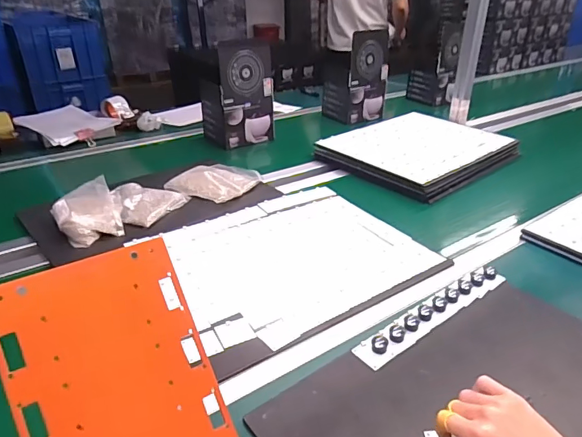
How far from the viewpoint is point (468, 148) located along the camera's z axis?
117.4 centimetres

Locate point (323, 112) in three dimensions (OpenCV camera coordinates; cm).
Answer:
(12.0, -38.4, 160.1)

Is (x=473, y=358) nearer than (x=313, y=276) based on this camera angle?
Yes

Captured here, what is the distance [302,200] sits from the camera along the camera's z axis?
97.5 cm

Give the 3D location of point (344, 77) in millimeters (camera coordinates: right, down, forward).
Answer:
(181, -477, 1489)

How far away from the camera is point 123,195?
96.9cm

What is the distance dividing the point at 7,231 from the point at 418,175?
106.5cm

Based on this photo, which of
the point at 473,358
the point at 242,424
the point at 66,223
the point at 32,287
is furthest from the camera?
the point at 66,223

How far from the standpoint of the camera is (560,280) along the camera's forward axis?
2.620 ft

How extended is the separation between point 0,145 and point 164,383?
1121 mm

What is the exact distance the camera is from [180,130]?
1483 mm

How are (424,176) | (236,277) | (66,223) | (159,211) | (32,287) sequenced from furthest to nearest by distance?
(424,176) > (159,211) > (66,223) > (236,277) > (32,287)

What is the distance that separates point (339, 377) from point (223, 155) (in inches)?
35.23

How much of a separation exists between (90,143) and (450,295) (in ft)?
3.56

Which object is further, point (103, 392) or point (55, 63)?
point (55, 63)

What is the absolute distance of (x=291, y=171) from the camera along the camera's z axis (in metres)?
1.11

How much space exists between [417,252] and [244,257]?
31.5cm

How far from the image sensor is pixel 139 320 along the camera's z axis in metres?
0.42

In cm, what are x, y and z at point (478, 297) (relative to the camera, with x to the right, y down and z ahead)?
(29.6, 12.5, 69.2)

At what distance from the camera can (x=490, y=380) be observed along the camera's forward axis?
451 millimetres

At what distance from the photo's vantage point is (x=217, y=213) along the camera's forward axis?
0.91 metres

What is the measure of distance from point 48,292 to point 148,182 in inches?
31.81

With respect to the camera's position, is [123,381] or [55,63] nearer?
[123,381]
